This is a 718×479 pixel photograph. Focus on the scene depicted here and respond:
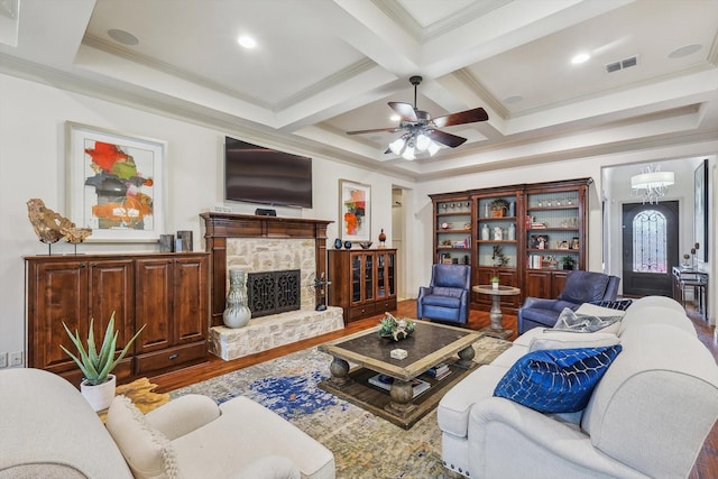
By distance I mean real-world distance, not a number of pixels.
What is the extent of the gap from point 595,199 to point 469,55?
3956 millimetres

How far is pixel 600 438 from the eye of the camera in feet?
4.36

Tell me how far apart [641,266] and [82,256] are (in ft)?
34.7

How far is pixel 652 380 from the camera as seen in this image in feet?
4.05

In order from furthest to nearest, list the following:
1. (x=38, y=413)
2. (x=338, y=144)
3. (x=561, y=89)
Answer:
(x=338, y=144)
(x=561, y=89)
(x=38, y=413)

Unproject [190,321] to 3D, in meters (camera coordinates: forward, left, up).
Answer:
(3.56, 1.76, -0.85)

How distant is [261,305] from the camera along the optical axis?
14.7 ft

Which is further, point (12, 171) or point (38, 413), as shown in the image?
point (12, 171)

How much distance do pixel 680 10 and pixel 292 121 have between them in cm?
376

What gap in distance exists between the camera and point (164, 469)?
0.94 metres

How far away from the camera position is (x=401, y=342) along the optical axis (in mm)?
3074

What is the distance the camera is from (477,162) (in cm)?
625

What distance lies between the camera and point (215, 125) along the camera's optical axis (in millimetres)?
4266

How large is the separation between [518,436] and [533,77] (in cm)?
363

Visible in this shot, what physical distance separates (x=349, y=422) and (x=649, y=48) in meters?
4.20

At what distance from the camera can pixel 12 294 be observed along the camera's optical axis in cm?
294

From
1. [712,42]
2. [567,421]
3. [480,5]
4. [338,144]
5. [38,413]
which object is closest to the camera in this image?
[38,413]

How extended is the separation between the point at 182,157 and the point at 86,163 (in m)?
0.92

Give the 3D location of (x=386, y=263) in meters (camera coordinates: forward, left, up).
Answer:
(6.17, -0.50, -0.43)

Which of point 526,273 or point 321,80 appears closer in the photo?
point 321,80

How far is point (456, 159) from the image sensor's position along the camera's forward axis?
6.53 metres

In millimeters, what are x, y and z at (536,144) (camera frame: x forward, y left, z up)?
(5598, -2921, 1566)

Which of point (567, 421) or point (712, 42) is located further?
point (712, 42)
